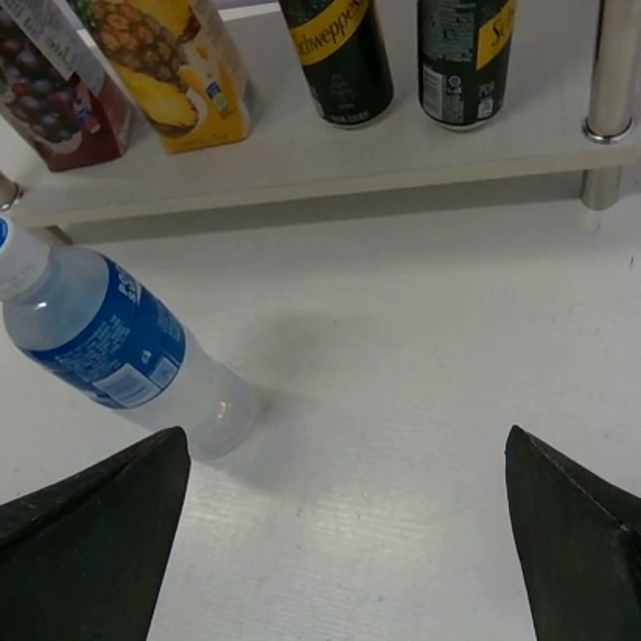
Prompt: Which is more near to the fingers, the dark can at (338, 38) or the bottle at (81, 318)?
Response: Looks like the bottle.

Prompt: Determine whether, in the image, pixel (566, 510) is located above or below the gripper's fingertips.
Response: In the image, pixel (566, 510) is below the gripper's fingertips.

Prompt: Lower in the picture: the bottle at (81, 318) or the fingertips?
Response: The fingertips are lower in the picture.

